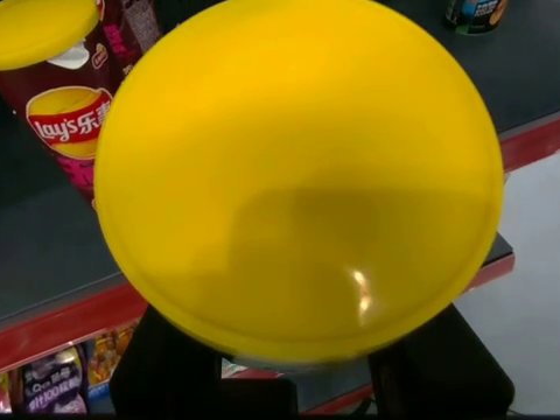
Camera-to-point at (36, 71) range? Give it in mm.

179

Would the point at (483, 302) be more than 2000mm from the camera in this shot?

nope

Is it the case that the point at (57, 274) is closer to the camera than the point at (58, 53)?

nope

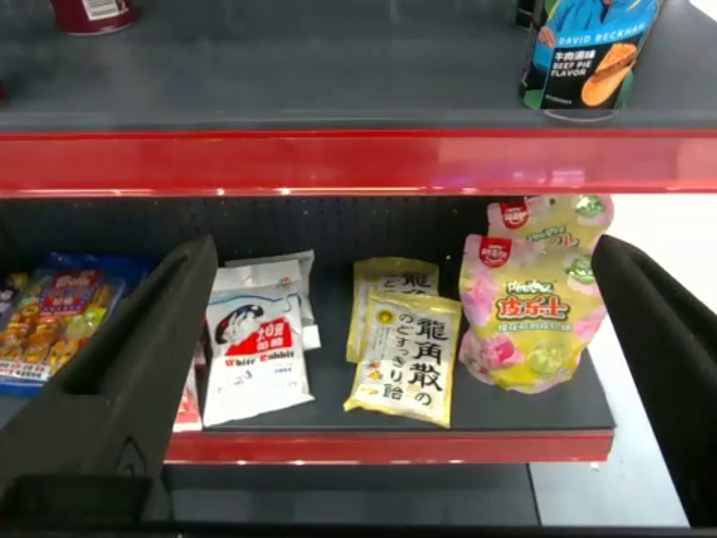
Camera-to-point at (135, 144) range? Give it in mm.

307

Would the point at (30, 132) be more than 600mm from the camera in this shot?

nope

